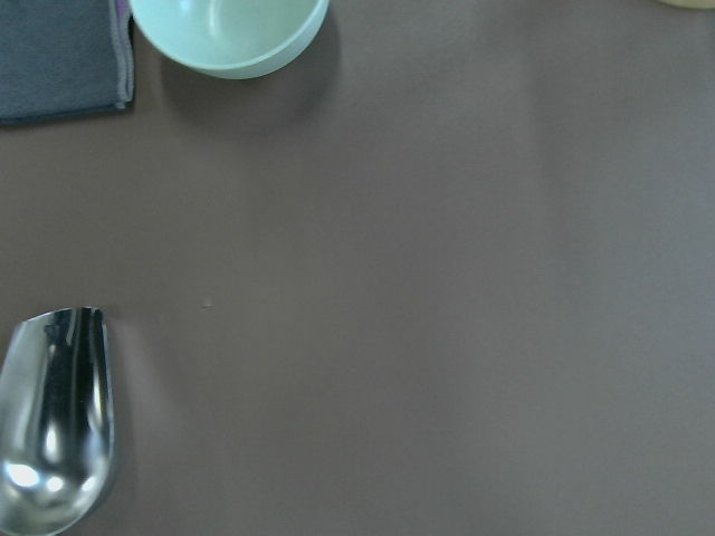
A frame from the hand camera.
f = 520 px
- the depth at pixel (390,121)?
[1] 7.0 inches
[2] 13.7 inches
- 2
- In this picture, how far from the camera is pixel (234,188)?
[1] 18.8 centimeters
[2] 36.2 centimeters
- 2
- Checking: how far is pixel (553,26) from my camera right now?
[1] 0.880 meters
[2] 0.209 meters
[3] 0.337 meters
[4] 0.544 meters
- 3
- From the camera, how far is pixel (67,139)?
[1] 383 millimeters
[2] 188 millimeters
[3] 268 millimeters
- 1
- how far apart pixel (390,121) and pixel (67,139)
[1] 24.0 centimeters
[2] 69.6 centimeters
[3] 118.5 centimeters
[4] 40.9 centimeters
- 1
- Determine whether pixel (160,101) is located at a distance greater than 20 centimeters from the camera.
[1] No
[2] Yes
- 2
